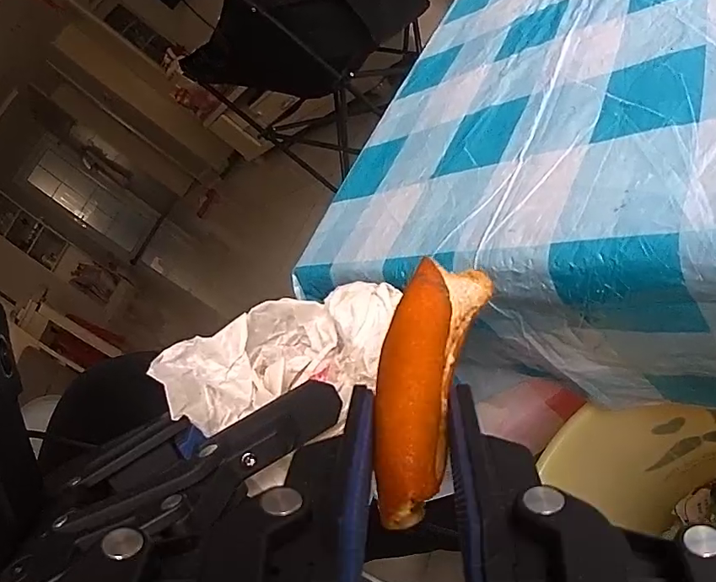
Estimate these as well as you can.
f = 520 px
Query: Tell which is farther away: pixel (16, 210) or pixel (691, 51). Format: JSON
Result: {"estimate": "pixel (16, 210)"}
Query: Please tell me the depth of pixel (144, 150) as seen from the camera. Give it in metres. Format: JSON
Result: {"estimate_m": 4.36}
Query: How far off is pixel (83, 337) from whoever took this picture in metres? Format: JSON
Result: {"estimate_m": 3.13}
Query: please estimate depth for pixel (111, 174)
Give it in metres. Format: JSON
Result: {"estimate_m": 4.45}
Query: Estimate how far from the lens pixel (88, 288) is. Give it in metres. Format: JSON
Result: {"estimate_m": 4.35}
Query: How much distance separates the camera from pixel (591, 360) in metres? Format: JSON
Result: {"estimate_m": 0.24}
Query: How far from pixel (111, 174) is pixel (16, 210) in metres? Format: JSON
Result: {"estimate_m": 1.01}
